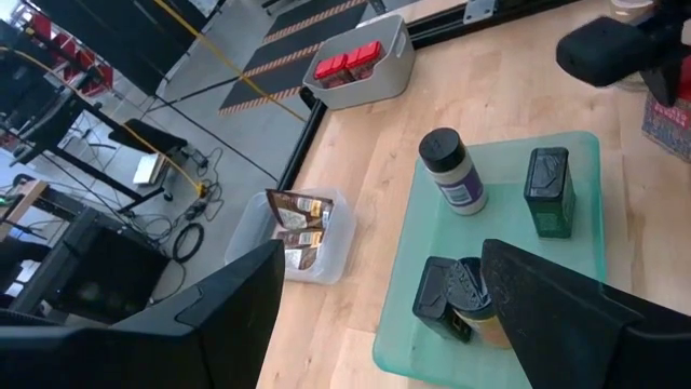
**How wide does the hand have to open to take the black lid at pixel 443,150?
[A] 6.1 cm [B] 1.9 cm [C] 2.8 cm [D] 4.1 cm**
[D]

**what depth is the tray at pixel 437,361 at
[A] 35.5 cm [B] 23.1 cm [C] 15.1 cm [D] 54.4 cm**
[A]

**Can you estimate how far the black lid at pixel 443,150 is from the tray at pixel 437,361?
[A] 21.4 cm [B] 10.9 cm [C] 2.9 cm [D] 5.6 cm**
[A]

